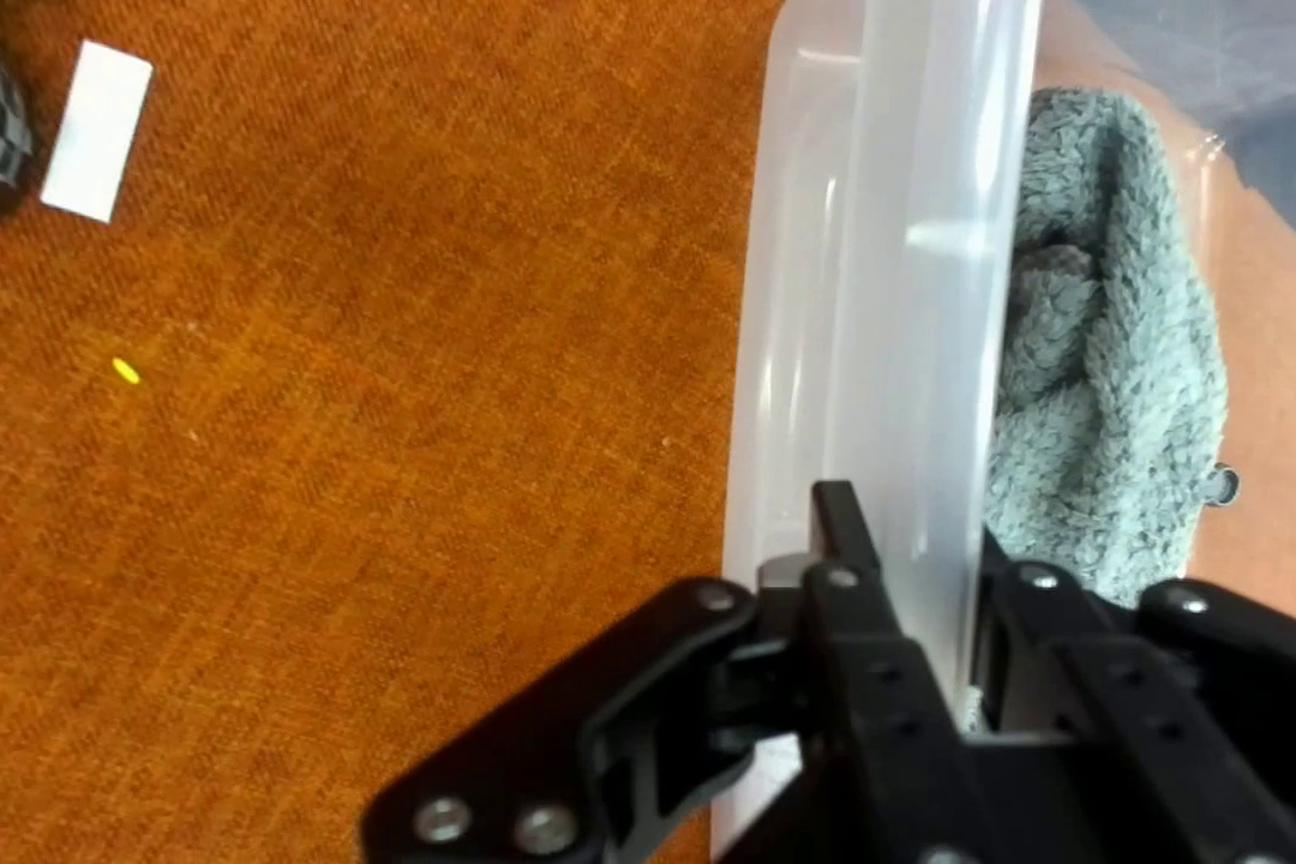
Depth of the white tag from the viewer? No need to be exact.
198 millimetres
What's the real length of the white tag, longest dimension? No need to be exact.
38 millimetres
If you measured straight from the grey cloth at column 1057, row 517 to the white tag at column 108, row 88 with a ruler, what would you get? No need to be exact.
247 millimetres
